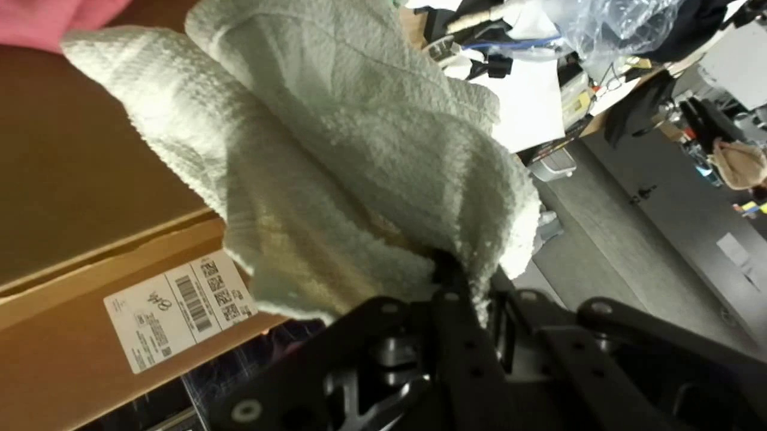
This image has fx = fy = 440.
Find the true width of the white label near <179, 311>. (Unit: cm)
9.9 cm or so.

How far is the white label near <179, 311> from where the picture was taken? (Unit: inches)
Approximately 21.0 in.

